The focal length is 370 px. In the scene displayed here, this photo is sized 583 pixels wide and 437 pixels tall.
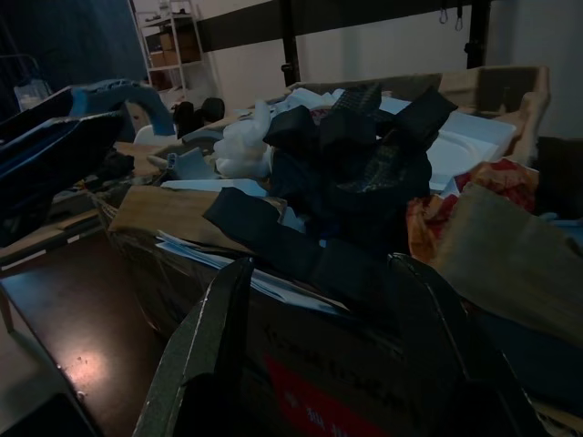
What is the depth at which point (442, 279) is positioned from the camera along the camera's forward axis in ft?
0.29

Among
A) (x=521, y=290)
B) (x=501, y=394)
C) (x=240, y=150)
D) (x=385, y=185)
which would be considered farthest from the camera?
(x=240, y=150)

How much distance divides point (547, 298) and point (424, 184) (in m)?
0.06

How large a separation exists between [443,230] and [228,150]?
137 millimetres

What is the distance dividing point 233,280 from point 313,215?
99 millimetres

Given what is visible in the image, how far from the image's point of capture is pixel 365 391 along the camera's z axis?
0.14 m

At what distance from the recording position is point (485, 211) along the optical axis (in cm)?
11.9

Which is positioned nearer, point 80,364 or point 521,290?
point 521,290

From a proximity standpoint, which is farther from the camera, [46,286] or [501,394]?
[46,286]

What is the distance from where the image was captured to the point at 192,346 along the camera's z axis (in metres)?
0.07

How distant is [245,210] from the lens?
0.14 metres

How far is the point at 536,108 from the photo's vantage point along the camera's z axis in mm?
238

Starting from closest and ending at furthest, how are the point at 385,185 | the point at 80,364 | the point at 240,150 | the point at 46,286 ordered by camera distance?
1. the point at 385,185
2. the point at 240,150
3. the point at 80,364
4. the point at 46,286

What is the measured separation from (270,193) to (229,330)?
0.13 meters

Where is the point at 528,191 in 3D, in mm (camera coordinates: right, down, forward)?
(97, -9, 150)

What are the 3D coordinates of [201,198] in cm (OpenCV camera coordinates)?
(-4.6, -0.8, 18.9)

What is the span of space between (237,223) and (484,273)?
0.274ft

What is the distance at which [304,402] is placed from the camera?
0.599 feet

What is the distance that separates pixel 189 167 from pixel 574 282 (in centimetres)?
22.4

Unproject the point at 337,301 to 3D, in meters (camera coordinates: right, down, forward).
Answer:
(0.016, 0.030, 0.128)

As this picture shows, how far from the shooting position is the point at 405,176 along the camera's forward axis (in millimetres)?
151

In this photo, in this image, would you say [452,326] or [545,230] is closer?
[452,326]

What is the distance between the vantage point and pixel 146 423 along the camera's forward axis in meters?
0.06
